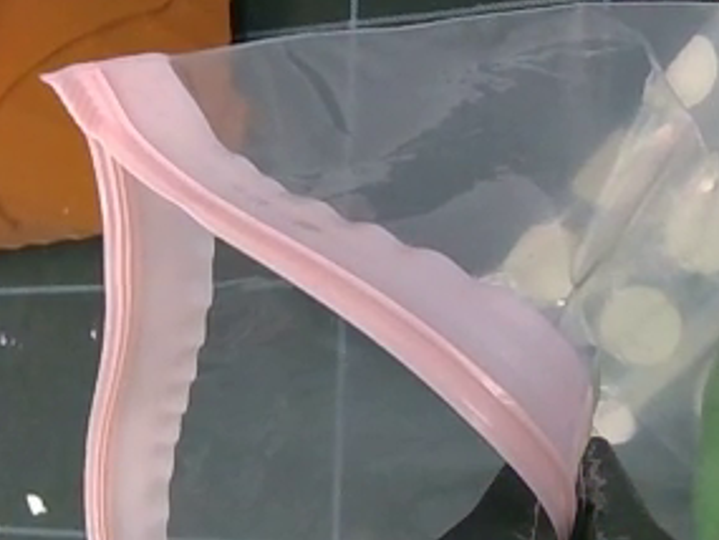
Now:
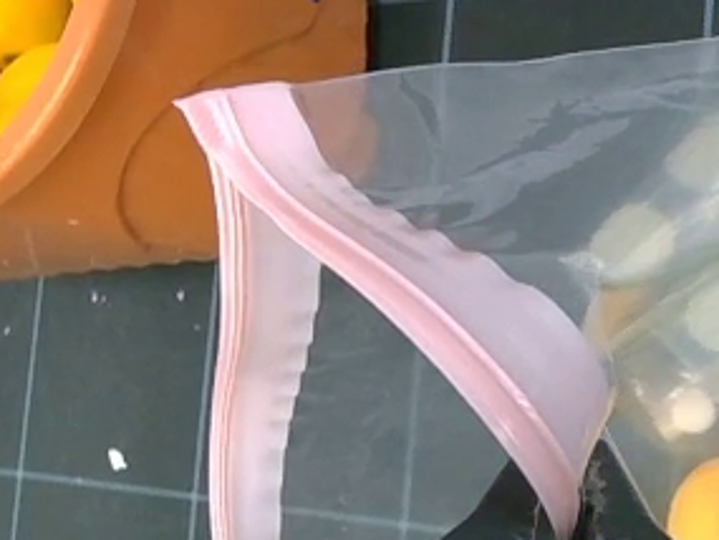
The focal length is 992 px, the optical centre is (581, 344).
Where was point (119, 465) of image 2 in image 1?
[38, 509]
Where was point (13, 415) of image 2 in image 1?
out of view
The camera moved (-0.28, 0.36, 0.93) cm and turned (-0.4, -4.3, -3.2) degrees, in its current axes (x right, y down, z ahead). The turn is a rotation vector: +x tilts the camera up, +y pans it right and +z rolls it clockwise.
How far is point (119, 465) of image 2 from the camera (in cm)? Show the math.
In image 1: (38, 509)
Lens distortion: small
With the camera's turn undone = (38, 509) rotated by (0.4, 4.3, 3.2) degrees = (124, 469)
Shift in x = 124 - 119 = 5 px, too small to triangulate
Depth: about 44.0 cm
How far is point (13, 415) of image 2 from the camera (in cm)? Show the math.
In image 1: out of view, so can't triangulate
Depth: about 46.4 cm
